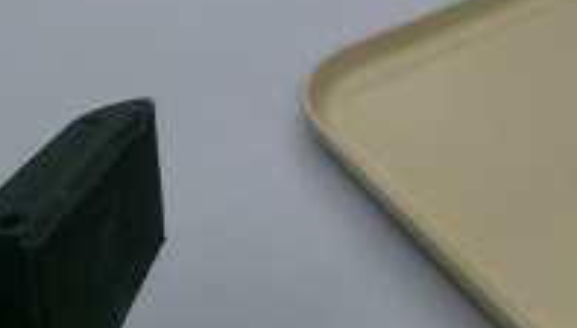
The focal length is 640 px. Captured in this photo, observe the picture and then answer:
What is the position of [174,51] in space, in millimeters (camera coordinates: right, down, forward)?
(-51, -51, 286)

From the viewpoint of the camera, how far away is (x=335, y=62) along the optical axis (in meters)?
0.245

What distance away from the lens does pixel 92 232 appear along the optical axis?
0.077 meters

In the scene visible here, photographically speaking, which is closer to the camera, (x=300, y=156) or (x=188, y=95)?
(x=300, y=156)

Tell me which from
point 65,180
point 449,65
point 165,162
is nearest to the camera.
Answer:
point 65,180

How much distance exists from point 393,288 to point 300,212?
4.1 cm

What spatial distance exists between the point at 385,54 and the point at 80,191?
195 mm

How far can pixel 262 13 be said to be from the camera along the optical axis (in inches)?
11.92

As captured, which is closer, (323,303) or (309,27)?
(323,303)

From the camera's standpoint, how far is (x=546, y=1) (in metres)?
0.276

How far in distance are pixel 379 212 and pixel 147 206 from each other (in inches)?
4.55

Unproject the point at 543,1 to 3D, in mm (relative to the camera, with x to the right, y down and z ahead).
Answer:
(116, -74, 276)

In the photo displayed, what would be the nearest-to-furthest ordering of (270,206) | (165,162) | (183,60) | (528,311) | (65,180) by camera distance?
(65,180) < (528,311) < (270,206) < (165,162) < (183,60)

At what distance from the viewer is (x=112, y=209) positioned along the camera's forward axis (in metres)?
0.082

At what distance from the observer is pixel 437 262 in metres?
0.182

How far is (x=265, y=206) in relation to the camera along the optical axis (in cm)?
20.7

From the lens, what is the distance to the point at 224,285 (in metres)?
0.186

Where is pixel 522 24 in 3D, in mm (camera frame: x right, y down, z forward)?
(102, -60, 265)

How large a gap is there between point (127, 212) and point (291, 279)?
103 millimetres

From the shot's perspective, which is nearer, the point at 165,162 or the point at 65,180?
the point at 65,180

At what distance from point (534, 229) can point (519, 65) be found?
3.37 inches

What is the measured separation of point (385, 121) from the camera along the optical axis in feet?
0.752
